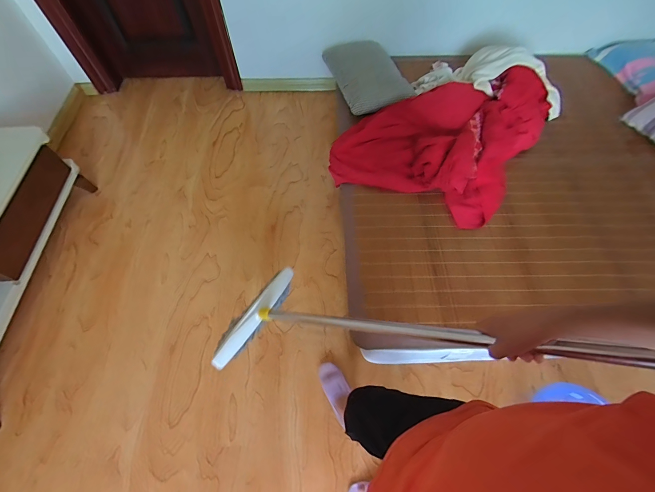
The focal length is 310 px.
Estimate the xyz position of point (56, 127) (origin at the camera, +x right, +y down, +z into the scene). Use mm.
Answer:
(-1612, -701, 1835)

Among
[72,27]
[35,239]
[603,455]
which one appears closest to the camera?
[603,455]

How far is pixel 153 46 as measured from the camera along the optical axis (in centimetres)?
201.2

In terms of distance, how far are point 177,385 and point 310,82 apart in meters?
1.999

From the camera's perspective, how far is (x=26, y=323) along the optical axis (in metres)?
1.298

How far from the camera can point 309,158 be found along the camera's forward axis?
5.869 feet

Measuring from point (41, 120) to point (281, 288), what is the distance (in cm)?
190.1

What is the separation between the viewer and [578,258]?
1.291 m

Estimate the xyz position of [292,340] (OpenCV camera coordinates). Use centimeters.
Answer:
(-15.2, 40.6, 132.7)

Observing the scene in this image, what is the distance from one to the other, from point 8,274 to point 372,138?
1.576 meters

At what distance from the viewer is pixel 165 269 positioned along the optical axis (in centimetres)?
145.7

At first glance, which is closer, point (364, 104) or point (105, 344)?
point (105, 344)

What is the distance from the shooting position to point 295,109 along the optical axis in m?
2.010

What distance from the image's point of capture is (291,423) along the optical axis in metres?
1.154

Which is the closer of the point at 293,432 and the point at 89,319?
the point at 293,432

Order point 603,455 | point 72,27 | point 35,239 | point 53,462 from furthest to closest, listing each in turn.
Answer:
point 72,27
point 35,239
point 53,462
point 603,455

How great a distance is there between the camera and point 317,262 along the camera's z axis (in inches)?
57.96

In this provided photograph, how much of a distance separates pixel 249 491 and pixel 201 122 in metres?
1.889

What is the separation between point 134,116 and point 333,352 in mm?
1961

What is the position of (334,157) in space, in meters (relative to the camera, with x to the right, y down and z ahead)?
(0.036, -0.430, 1.507)

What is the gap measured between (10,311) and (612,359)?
5.851 ft

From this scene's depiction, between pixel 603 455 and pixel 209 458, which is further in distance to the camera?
pixel 209 458

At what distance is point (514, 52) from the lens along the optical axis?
4.864ft
